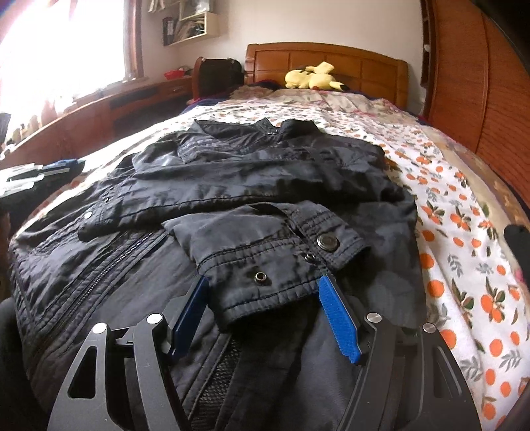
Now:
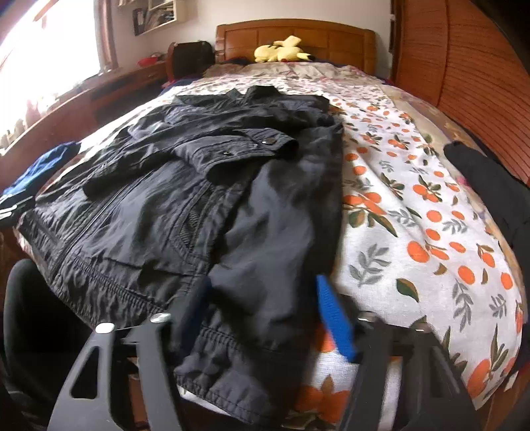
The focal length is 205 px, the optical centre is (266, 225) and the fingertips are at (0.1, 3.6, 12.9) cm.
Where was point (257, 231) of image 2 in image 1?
out of view
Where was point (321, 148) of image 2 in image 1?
[398, 255]
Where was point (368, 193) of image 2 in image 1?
[444, 331]
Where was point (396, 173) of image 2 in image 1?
[465, 277]
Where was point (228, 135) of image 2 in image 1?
[259, 214]
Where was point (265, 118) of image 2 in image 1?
[313, 184]
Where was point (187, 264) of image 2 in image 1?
out of view
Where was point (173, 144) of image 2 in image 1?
[180, 200]
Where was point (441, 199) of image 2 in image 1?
[503, 315]
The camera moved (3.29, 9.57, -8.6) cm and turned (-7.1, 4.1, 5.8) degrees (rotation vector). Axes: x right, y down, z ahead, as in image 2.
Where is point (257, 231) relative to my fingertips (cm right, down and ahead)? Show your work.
Same point in image 1: out of view, so can't triangulate
Depth ≈ 15.1 cm
Right of the camera = (x − centre x) × depth ÷ focal length = (257 − 266) × 15.1 ÷ 205 = -0.7 cm
Down from the camera = (y − centre y) × depth ÷ focal length = (231 − 225) × 15.1 ÷ 205 = 0.4 cm
From the fingertips = (right, down, depth) − fingertips = (-0.7, 0.4, 15.1) − (0.1, 3.6, 12.9) = (-0.8, -3.2, 2.2) cm
Would the fingertips close on that exact spot? no
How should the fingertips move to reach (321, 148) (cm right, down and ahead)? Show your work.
Same point in image 1: (398, 255)
Lens distortion: too large to triangulate
Depth ≈ 24.4 cm
Right of the camera ≈ 7.0 cm
Down from the camera ≈ -9.9 cm
From the fingertips = (right, down, depth) − fingertips = (7.0, -9.9, 24.4) − (0.1, 3.6, 12.9) = (6.9, -13.5, 11.5) cm
Would the fingertips close on that exact spot? no
